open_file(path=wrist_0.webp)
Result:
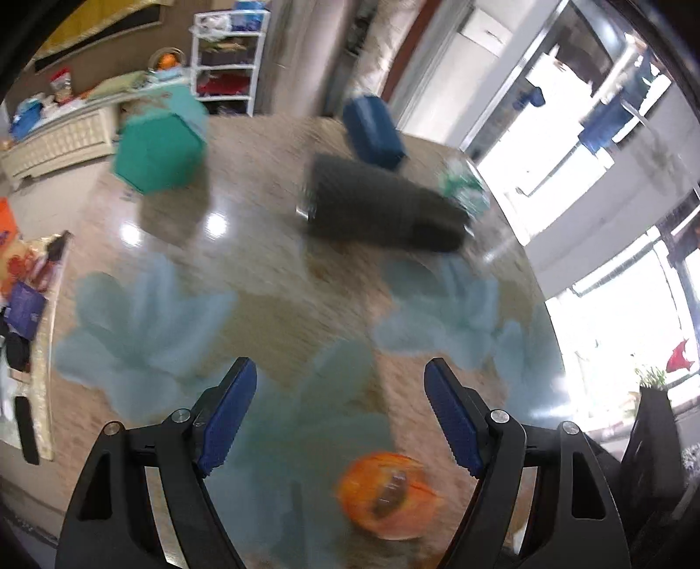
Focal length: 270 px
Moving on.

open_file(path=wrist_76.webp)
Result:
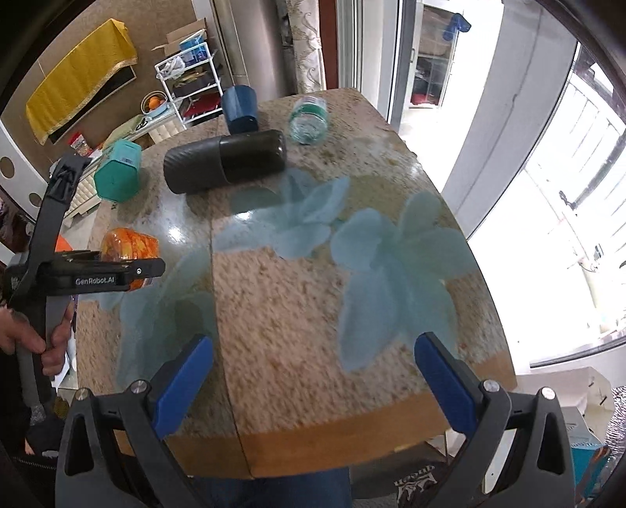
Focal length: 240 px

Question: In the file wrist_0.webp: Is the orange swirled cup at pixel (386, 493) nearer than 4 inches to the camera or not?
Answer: no

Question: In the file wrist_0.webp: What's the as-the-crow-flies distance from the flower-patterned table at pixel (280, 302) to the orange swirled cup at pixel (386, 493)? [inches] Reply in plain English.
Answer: approx 7.5 inches

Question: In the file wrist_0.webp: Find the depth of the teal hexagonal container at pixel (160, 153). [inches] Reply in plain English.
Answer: Depth: 7.7 inches.

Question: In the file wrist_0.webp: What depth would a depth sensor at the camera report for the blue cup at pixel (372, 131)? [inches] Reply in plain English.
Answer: Looks like 11.9 inches.

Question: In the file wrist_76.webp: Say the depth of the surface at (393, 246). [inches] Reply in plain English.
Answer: Around 10.9 inches.

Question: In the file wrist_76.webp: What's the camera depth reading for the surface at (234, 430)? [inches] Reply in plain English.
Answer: 8.0 inches.

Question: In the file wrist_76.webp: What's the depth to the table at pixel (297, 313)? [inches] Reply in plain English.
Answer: Depth: 10.0 inches.

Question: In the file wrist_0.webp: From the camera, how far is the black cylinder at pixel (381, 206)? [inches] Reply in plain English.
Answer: I'd estimate 8.6 inches.

